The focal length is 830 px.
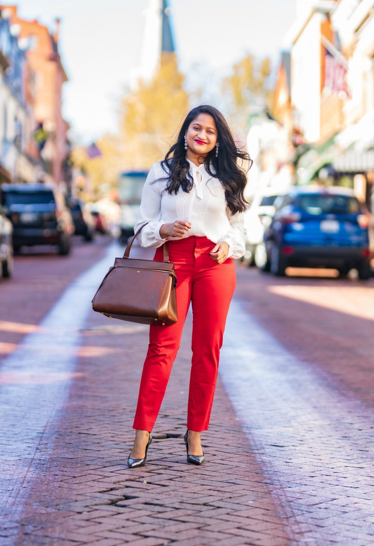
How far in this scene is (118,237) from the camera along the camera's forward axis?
1638 inches

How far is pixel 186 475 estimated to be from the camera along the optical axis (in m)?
3.95

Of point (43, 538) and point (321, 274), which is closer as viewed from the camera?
point (43, 538)

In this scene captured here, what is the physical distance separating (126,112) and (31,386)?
182 ft

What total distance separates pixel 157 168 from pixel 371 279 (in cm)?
1352

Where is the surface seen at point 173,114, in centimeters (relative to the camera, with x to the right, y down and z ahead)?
(-101, -1147, 5969)

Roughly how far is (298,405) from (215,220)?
2.02 m

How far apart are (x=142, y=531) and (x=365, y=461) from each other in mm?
1595

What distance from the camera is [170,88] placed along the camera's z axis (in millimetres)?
59938

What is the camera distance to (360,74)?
28.5 m

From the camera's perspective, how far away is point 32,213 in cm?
2328

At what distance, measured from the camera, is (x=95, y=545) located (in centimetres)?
301

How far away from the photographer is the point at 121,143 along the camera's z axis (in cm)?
6256

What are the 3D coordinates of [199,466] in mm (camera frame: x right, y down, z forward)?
(62, 968, 4141)

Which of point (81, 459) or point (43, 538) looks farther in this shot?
point (81, 459)

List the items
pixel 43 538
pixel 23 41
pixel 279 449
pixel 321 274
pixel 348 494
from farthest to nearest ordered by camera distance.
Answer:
pixel 23 41
pixel 321 274
pixel 279 449
pixel 348 494
pixel 43 538

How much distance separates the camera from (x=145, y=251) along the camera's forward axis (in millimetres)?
27094

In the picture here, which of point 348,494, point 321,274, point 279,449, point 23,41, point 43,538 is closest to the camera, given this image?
point 43,538

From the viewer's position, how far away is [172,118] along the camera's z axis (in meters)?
60.3

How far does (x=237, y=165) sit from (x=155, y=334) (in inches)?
39.2

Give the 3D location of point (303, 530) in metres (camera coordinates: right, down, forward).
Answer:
(0.46, 1.01, 3.25)

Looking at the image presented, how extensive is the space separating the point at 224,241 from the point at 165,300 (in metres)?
0.47
